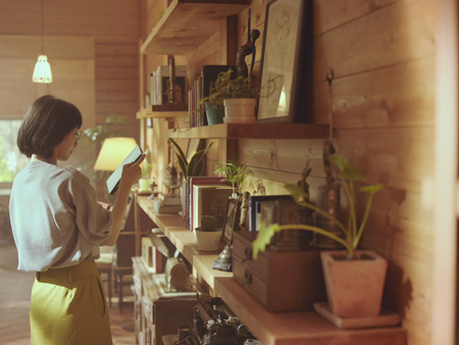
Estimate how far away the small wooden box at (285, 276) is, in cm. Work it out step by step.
Endpoints: (232, 271), (322, 271)
Physical span ≈ 19.8 cm
Span in pixels = 322 - 232 = 90 px
Focal length ≈ 480 px
Distance = focal length · physical span / span in pixels = 480 · 19.8 / 90 = 105.6 cm
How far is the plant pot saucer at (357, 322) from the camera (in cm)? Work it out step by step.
Endpoints: (314, 310), (400, 322)
Physical span ≈ 18.1 cm
Span in pixels = √((400 - 314)² + (322 - 310)²) = 87 px
Distance = focal length · physical span / span in pixels = 480 · 18.1 / 87 = 99.9 cm
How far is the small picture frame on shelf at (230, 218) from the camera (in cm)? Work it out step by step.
Endpoints: (234, 198), (226, 244)
Physical span ≈ 16.3 cm
Span in pixels = √((234 - 226)² + (244 - 198)²) = 47 px
Distance = focal length · physical span / span in pixels = 480 · 16.3 / 47 = 166.5 cm
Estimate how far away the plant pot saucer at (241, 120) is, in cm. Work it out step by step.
Endpoints: (223, 120), (255, 120)
Physical span ≈ 8.9 cm
Span in pixels = 255 - 223 = 32 px
Distance = focal length · physical span / span in pixels = 480 · 8.9 / 32 = 133.5 cm
